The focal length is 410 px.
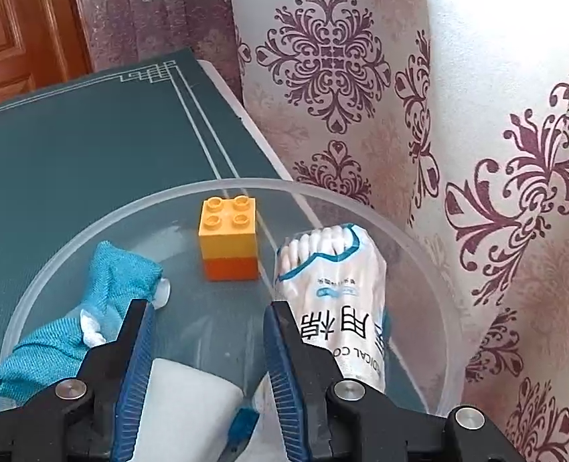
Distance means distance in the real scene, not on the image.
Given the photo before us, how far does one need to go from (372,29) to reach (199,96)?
0.770 ft

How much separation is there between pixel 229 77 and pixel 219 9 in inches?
4.24

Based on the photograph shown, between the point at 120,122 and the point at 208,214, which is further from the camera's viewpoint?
the point at 120,122

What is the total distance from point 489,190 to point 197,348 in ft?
0.531

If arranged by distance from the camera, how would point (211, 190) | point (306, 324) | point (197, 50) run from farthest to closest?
1. point (197, 50)
2. point (211, 190)
3. point (306, 324)

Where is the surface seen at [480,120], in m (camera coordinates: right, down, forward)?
(0.076, -0.039, 0.139)

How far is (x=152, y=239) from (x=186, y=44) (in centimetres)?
43.8

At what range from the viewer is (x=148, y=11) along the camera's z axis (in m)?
0.518

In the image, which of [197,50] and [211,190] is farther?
[197,50]

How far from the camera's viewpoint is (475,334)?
201 mm

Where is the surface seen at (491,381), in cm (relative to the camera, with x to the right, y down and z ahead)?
(18.0, 12.7, 30.2)

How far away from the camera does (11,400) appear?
140 mm

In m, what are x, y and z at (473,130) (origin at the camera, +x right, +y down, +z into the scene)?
(0.074, -0.037, 0.143)

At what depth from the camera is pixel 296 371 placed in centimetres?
8.9

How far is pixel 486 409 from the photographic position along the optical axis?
1.018ft

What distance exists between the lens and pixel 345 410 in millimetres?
77

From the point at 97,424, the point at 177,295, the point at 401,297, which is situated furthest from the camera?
the point at 177,295

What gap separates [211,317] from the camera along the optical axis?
228 mm

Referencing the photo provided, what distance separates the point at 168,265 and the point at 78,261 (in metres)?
0.058

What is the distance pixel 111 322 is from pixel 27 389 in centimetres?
5.2

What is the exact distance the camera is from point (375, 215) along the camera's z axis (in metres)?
0.242

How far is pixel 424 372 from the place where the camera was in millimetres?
184

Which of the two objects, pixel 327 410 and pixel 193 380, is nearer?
pixel 327 410
